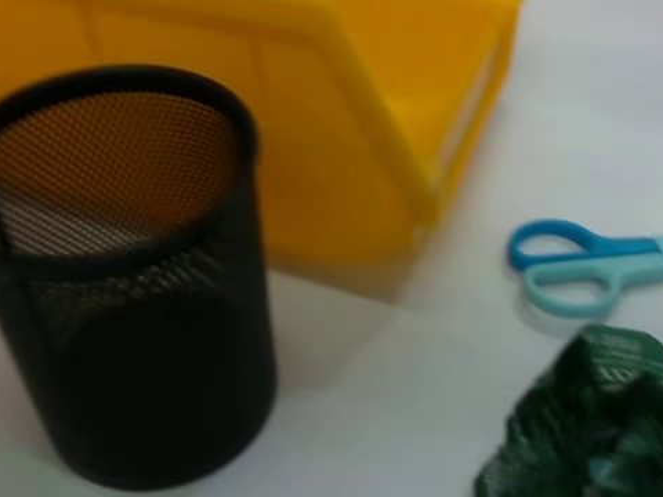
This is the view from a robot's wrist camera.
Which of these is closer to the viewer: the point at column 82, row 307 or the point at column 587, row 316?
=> That's the point at column 82, row 307.
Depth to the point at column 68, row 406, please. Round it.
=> Maybe 9 in.
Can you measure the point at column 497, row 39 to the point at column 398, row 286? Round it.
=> Close to 4 in.
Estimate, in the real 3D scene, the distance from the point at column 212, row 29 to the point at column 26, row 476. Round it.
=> Somewhere around 6 in.
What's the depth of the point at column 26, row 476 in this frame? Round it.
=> 8 in.
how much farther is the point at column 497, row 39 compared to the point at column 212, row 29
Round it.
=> It's 4 in farther away.
